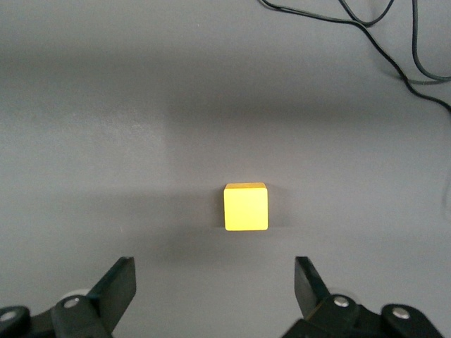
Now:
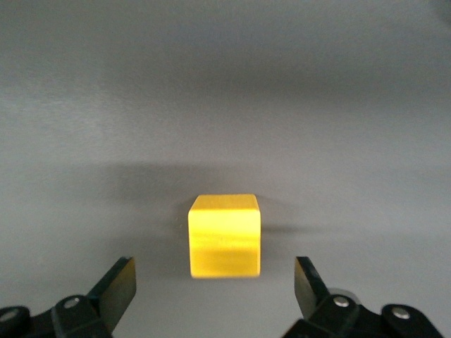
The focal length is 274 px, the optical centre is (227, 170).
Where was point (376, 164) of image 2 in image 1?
[344, 162]
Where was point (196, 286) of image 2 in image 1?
[225, 246]
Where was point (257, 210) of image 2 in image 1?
[265, 189]
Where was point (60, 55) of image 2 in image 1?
[139, 96]
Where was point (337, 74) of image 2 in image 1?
[316, 104]
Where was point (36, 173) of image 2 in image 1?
[122, 171]
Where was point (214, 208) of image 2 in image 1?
[239, 188]
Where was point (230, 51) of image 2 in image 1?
[247, 91]
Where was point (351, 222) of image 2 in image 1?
[329, 201]
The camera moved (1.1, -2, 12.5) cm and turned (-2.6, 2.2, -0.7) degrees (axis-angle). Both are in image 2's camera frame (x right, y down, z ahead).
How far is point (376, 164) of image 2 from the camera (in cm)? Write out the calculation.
In image 1: (344, 162)
Lens distortion: small
Without the rotation = (344, 162) rotated by (2.6, -2.2, 0.7) degrees = (332, 151)
Disparity in x = 332 - 376 = -44 px
Pixels from centre = 332 - 227 = 105 px
Depth = (focal length × move right - pixels from centre × move ahead) / disparity = (274 × 1.1 - 105 × 12.5) / (-44) = (301.4 - 1312.5) / (-44) = -1011.1 / (-44) = 23.0 cm
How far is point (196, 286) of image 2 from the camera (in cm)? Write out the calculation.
In image 1: (225, 246)
Lens distortion: small
Without the rotation = (225, 246) rotated by (2.6, -2.2, 0.7) degrees = (214, 233)
Disparity in y = 233 - 286 = -53 px
Pixels from centre = 233 - 170 = 63 px
Depth = (focal length × move down - pixels from centre × move ahead) / disparity = (274 × (-2) - 63 × 12.5) / (-53) = (-548 - 787.5) / (-53) = -1335.5 / (-53) = 25.2 cm
